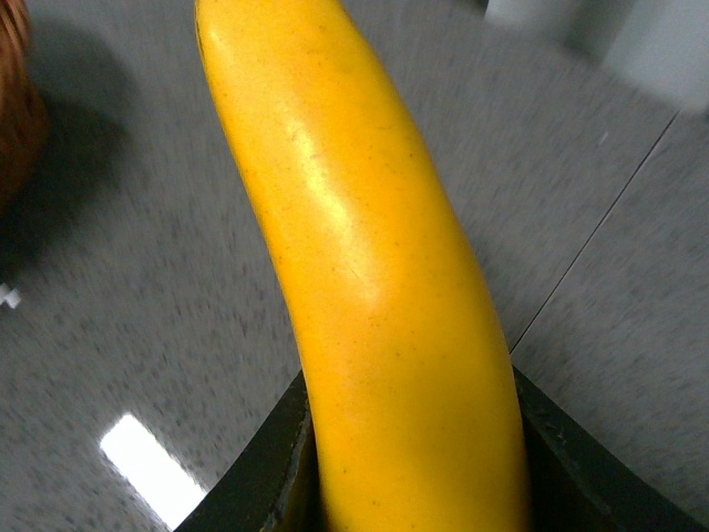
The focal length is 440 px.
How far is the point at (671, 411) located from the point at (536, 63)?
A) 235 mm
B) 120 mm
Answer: A
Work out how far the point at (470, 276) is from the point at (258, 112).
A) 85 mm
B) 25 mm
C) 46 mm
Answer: C
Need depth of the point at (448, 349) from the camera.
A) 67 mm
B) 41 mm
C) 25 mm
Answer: A
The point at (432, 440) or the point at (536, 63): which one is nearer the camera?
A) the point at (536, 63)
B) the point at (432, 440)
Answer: B
